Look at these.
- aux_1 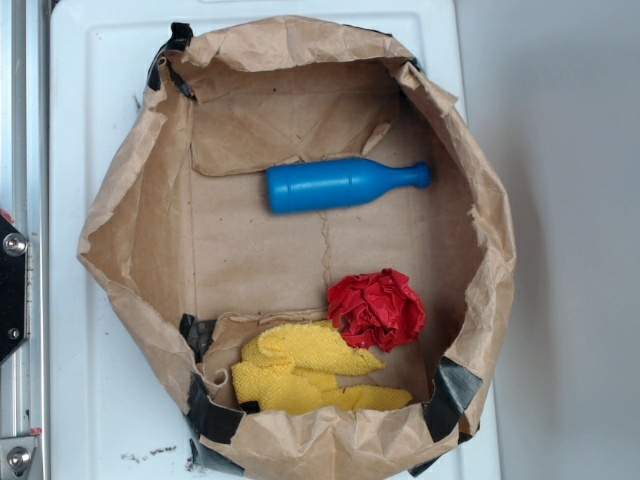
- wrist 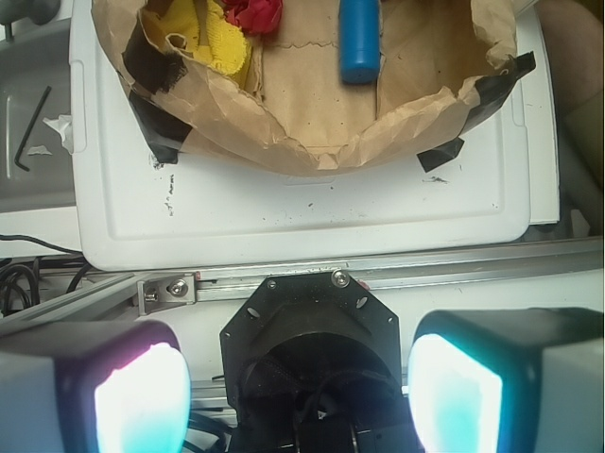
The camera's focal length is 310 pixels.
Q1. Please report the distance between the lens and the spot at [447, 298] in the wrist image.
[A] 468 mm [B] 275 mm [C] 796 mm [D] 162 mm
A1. B

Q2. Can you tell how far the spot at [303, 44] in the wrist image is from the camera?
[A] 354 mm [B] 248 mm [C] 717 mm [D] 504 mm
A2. B

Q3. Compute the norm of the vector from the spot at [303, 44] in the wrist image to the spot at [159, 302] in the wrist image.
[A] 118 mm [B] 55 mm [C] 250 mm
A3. C

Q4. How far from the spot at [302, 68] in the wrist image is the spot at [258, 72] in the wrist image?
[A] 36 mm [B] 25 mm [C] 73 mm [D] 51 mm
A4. A

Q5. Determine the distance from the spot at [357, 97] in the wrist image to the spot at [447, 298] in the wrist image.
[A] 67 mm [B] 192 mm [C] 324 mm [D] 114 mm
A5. B

